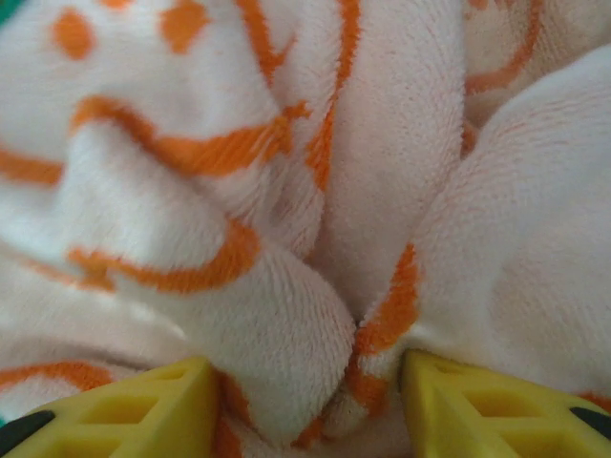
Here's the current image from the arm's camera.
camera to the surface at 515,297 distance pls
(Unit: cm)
That's 7.9 cm.
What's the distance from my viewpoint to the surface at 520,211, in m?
0.071 m.
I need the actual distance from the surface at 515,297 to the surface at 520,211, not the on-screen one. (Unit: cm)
They're about 2.0 cm apart.
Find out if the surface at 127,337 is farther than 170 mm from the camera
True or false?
False.
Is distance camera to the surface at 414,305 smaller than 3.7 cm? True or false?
False.
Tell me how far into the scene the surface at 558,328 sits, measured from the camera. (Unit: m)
About 0.076 m.
